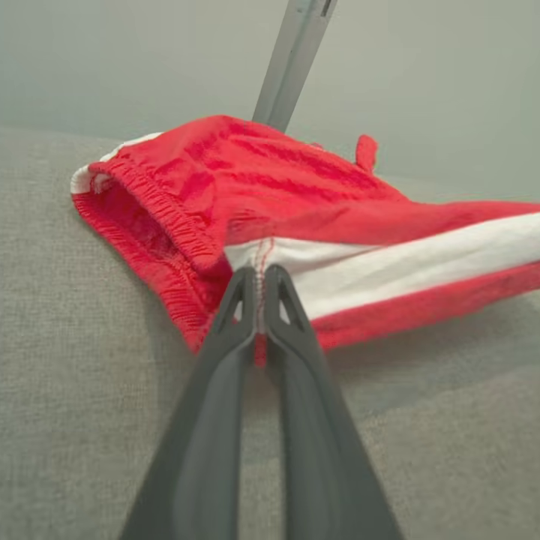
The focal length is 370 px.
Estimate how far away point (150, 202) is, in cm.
21.2
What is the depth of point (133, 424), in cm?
14.9
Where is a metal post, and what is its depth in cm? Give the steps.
Position in the image: (293, 59)
Edges: (272, 51), (311, 66)
Size in pixels = sqrt((311 - 272)^2 + (66 - 51)^2) = 42 px
Actual size ≈ 7.0 cm
Depth = focal length * actual size / size in pixels = 370 * 7.0 / 42 = 61.7 cm
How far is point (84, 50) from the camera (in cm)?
49.7
